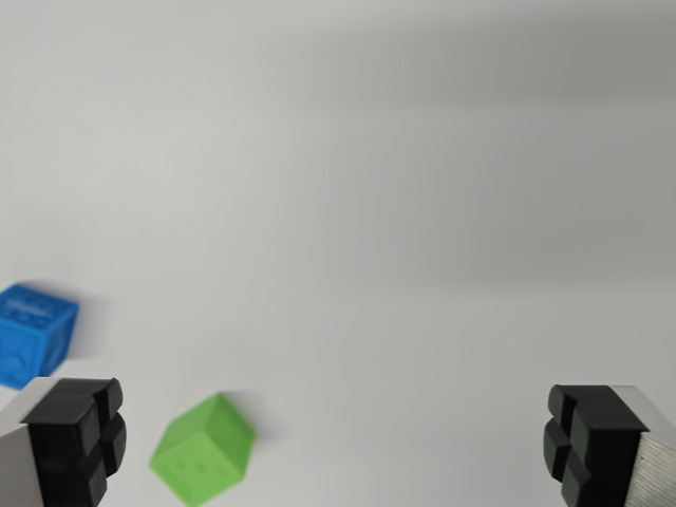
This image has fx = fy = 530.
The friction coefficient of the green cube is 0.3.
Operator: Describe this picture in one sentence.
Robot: A blue cube and a green cube sit toward the lower left of a plain pale surface, with a gripper's two black-tipped fingers at the bottom corners.
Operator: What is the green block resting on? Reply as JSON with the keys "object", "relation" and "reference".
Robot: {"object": "green block", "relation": "on", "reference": "pale flat surface"}
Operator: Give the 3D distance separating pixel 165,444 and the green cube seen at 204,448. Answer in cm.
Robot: approx 4.0 centimeters
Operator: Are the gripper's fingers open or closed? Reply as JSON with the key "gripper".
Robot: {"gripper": "open"}
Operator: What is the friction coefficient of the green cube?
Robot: The green cube's friction coefficient is 0.3.
